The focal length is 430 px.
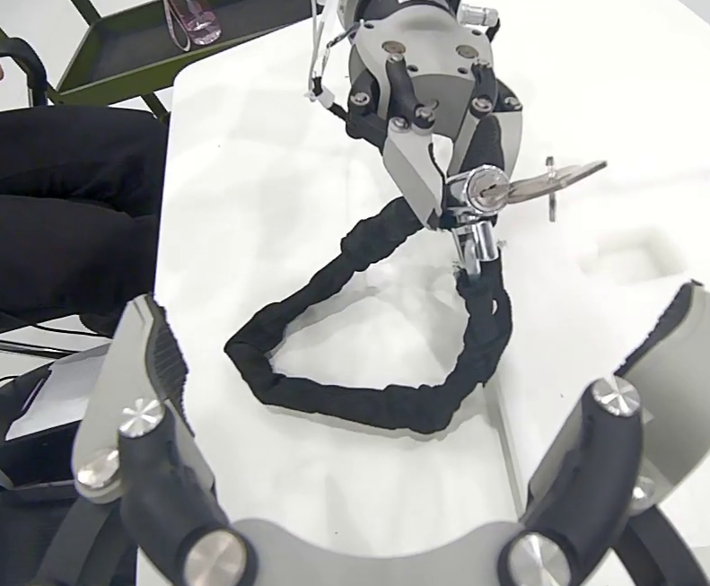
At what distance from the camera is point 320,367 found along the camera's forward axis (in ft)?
1.088

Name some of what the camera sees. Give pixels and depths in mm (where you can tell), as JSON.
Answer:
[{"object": "green cart", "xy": [103, 57], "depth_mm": 1011}, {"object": "key", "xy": [555, 176]}, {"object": "lock cylinder", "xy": [483, 186], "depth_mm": 165}]

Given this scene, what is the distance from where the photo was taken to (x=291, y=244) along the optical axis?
1.294 ft

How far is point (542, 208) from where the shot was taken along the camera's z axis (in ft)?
0.962

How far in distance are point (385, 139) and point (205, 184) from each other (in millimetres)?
320

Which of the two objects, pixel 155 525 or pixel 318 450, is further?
pixel 318 450

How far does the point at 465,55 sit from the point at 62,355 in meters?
0.832

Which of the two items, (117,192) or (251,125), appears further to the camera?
(117,192)

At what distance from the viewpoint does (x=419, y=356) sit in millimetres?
311

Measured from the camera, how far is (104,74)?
971mm

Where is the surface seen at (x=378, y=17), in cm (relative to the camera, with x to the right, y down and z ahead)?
(1.2, -15.5, 22.9)

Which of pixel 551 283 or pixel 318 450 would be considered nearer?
pixel 551 283

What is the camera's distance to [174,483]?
0.069 m

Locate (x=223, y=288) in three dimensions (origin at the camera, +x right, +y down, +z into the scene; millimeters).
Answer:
(-117, -5, 394)

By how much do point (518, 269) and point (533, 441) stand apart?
11.1cm

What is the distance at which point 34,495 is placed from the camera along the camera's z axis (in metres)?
0.632

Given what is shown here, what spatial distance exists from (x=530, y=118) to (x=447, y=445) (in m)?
0.298

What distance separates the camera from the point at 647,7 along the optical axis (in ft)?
1.299
